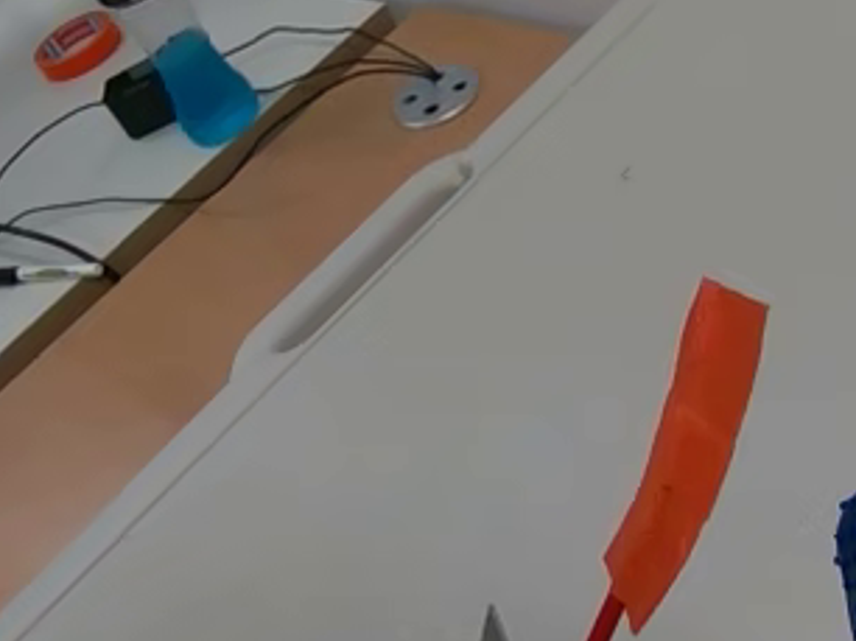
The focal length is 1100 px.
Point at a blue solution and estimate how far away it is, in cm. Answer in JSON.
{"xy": [214, 99], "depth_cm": 90.1}
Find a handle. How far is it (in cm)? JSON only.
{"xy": [351, 267], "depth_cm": 42.0}
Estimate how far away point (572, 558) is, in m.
0.302
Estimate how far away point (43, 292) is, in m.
0.869
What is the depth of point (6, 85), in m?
1.137
